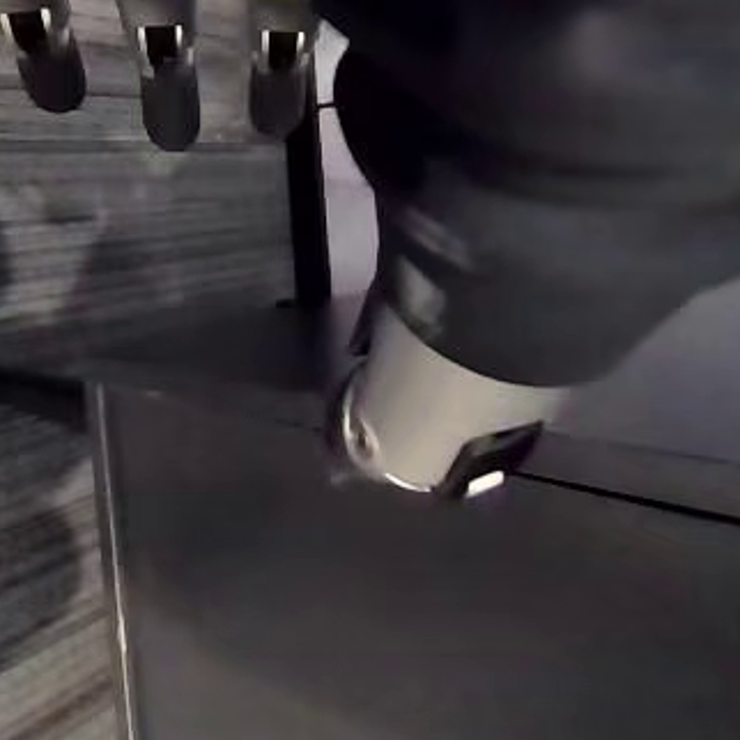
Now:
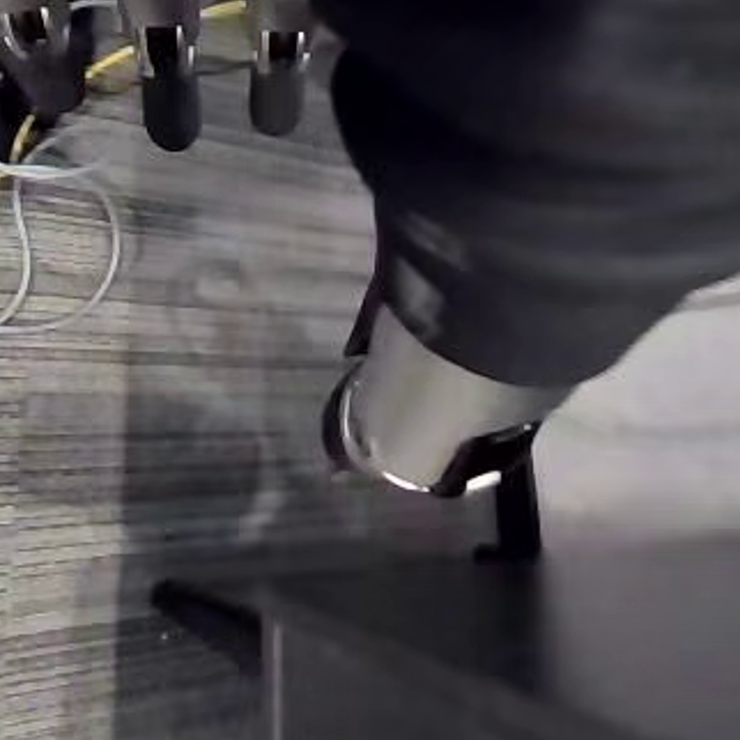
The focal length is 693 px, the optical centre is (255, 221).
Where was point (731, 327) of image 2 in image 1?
hidden
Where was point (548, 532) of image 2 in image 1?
[343, 280]
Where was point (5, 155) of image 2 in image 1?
out of view
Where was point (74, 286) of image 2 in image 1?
out of view
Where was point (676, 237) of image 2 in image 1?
on the gripper
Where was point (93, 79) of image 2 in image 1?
out of view
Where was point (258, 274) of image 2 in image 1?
hidden
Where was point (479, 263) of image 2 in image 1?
on the gripper
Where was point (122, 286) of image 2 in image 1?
out of view
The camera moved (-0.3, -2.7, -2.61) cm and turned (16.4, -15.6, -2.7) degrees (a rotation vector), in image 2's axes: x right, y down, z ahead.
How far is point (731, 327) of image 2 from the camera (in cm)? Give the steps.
Match in image 1: hidden, so can't triangulate
Depth: about 62.7 cm
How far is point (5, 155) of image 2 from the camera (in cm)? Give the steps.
Match in image 1: out of view, so can't triangulate
Depth: about 61.8 cm
